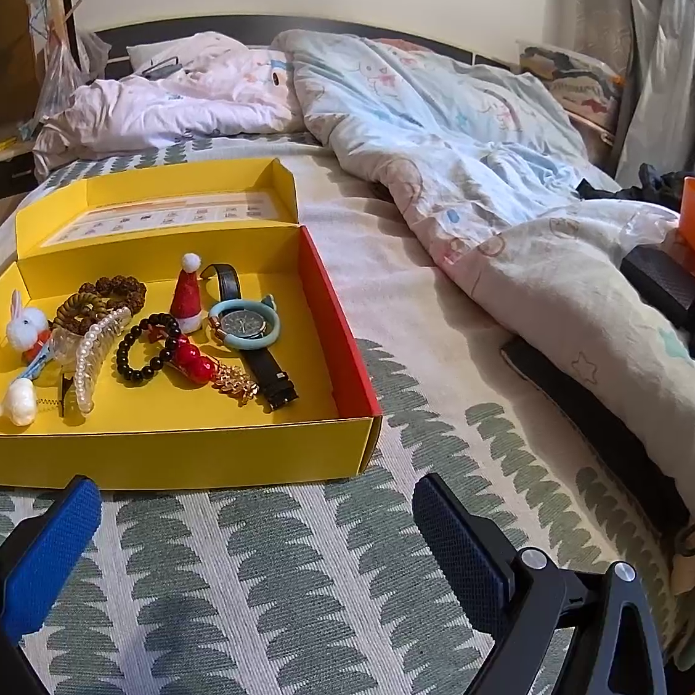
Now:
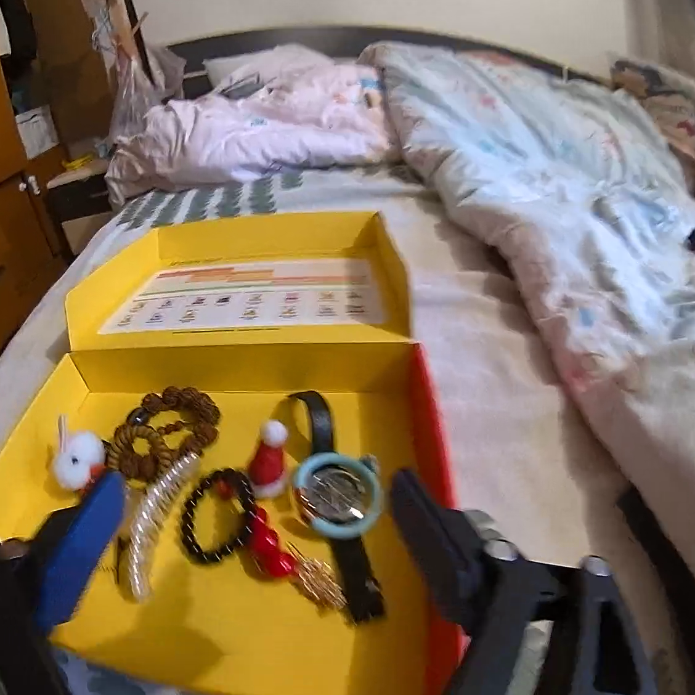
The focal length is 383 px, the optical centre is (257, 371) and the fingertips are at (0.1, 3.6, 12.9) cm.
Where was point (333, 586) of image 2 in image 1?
[248, 382]
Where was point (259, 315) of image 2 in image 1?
[175, 221]
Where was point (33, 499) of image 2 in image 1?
out of view
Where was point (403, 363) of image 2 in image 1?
[293, 244]
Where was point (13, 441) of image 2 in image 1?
out of view
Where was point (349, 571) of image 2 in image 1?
[259, 373]
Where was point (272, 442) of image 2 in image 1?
[189, 269]
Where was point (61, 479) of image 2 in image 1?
[14, 337]
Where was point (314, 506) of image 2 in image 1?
[226, 328]
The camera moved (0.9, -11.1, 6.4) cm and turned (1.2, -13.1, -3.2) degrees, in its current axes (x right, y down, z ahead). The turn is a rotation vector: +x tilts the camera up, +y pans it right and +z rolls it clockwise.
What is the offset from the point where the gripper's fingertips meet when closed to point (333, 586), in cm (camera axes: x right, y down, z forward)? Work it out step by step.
In image 1: (248, 382)
Lens distortion: too large to triangulate
Depth by eye: about 19.6 cm
Right of the camera: about 4.5 cm
Down from the camera: about 12.7 cm
Offset = (right, down, depth) - fingertips = (4.5, 12.7, 19.6) - (0.1, 3.6, 12.9) = (4.4, 9.1, 6.7) cm
Would the fingertips close on that exact spot? no
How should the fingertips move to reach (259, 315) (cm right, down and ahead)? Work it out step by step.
In image 1: (175, 221)
Lens distortion: too large to triangulate
Depth by eye: about 35.1 cm
Right of the camera = (x - centre x) * depth / focal length = (259 - 257) * 35.1 / 383 = 0.2 cm
Down from the camera = (y - centre y) * depth / focal length = (315 - 371) * 35.1 / 383 = -5.1 cm
Offset = (right, down, depth) - fingertips = (0.2, -5.1, 35.1) - (0.1, 3.6, 12.9) = (0.1, -8.7, 22.2) cm
Would the fingertips close on that exact spot? no
